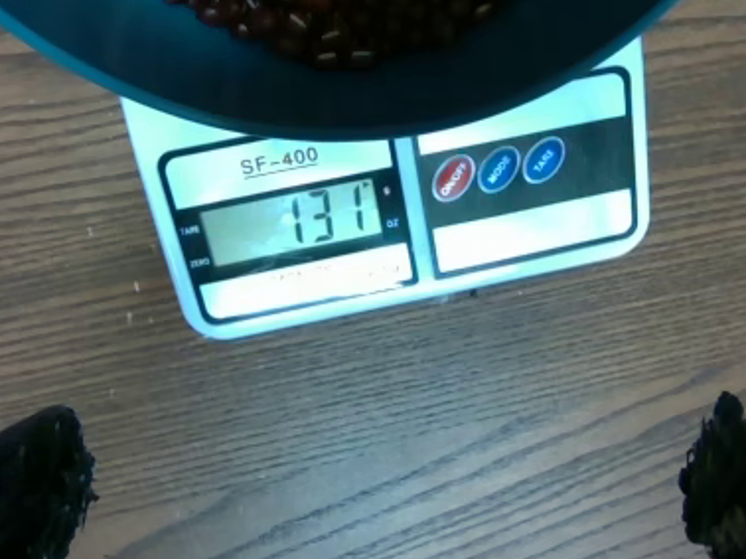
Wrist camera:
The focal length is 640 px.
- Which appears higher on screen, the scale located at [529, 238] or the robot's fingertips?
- the scale located at [529, 238]
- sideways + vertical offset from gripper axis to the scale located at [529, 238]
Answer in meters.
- right: 0.041 m, down: 0.024 m
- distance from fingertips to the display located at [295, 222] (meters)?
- 0.109 m
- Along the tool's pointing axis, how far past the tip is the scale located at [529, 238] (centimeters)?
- 11.1 cm
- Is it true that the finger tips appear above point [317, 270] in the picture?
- no
